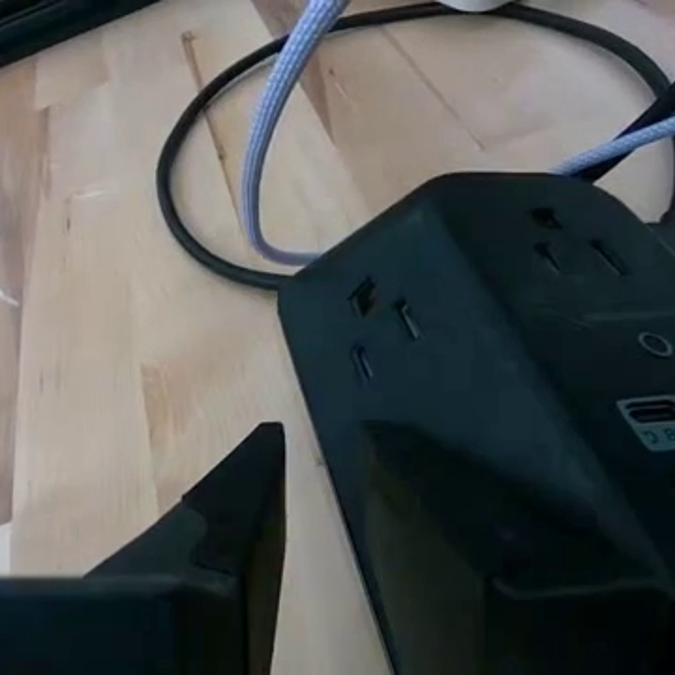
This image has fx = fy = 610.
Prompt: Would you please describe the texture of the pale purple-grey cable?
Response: It has a braided, woven-looking texture.

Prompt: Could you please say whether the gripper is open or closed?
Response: The gripper is open.

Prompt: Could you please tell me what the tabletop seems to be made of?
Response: The tabletop seems to be made of light-coloured wood.

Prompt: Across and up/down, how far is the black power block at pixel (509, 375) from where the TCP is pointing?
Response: 2.7 cm right; 1.9 cm up.

